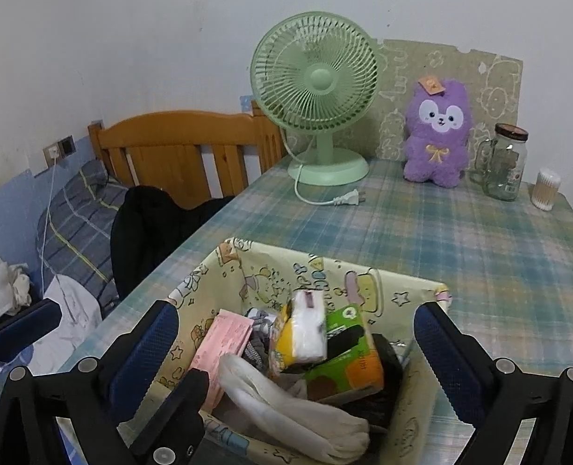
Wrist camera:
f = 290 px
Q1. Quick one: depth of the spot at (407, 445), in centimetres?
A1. 10.8 centimetres

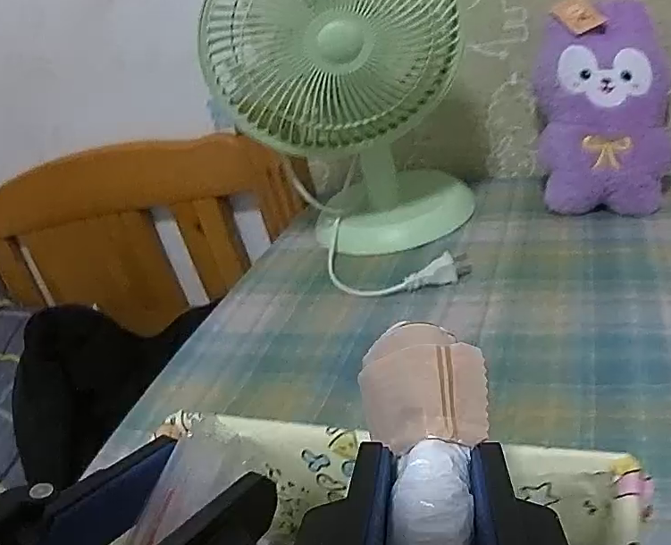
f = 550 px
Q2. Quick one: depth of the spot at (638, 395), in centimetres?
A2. 29.0 centimetres

